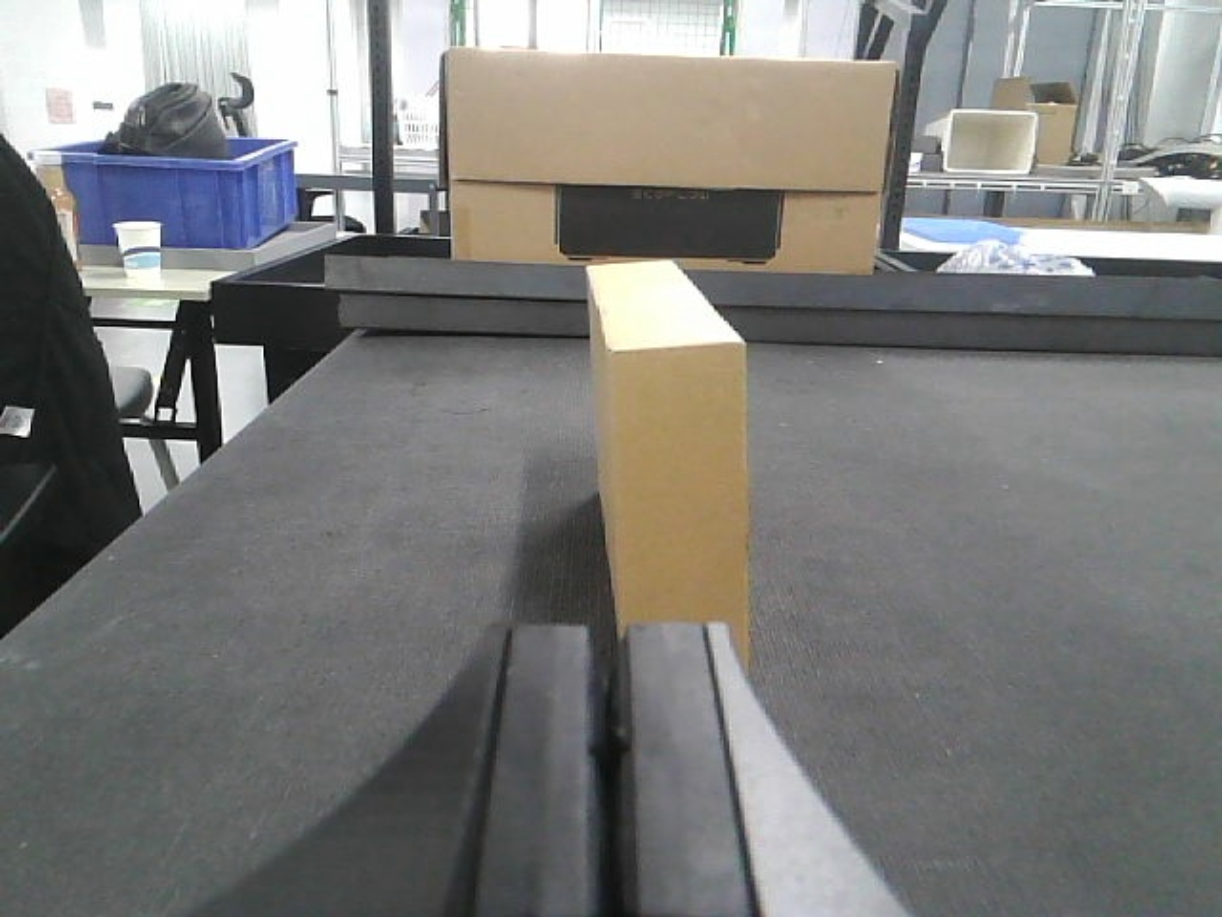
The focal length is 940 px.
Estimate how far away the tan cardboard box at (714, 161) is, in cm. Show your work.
Physical size ~ 46.4 cm
Opposite edges: (446, 153), (883, 167)
Size in the image = sqrt((883 - 446)**2 + (167 - 153)**2) = 437 px
Depth = focal length * physical size / size in the image = 940 * 46.4 / 437 = 99.8 cm
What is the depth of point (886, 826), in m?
0.34
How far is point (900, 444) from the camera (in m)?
0.73
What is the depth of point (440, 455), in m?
0.68
